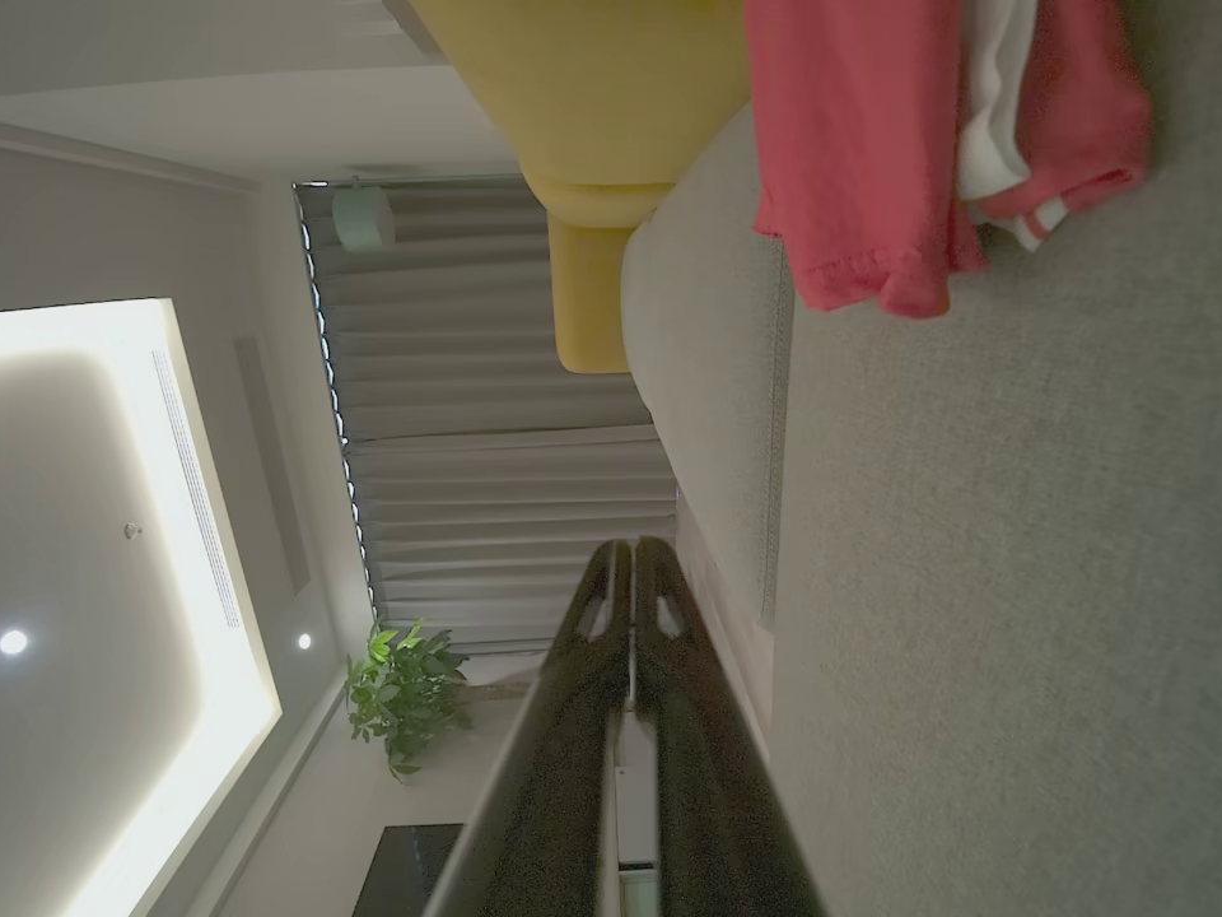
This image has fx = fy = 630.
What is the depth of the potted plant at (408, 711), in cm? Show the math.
Physical size ~ 73.1 cm
Opposite edges: (401, 640), (414, 771)
Size in pixels = sqrt((414 - 401)**2 + (771 - 640)**2) = 132 px
Distance = focal length * physical size / size in pixels = 630 * 73.1 / 132 = 348.9 cm
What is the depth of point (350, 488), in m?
3.931
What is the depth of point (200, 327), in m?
2.965
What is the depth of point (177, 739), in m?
2.867
